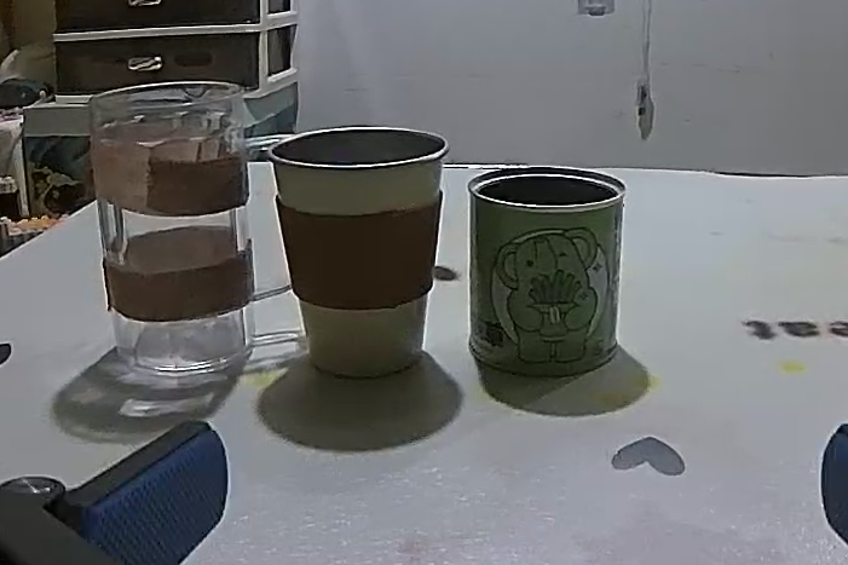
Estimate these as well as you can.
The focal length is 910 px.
Prompt: Which side of the sleeved paper cup @ (x=358, y=266) is the green tin cup @ (x=548, y=288) on, left or right?
Response: Right

Prompt: For a viewer looking at a mirror reflection of this photo, which item sits on the right-hand side, the sleeved paper cup @ (x=358, y=266) or the green tin cup @ (x=548, y=288)?
Response: The sleeved paper cup

